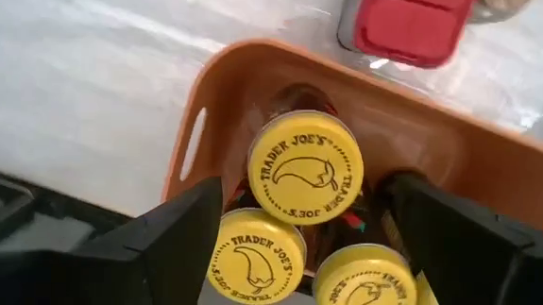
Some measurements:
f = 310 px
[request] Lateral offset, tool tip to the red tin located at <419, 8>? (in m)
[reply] The side-to-side move that centers the gripper on the red tin located at <419, 8> is 0.051 m to the right.
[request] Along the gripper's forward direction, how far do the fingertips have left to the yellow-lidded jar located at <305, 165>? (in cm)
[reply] The remaining forward travel before the fingers are even with the yellow-lidded jar located at <305, 165> is 2.3 cm.
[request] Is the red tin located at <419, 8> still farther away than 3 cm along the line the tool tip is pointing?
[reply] yes
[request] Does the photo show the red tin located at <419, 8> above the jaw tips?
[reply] Yes.
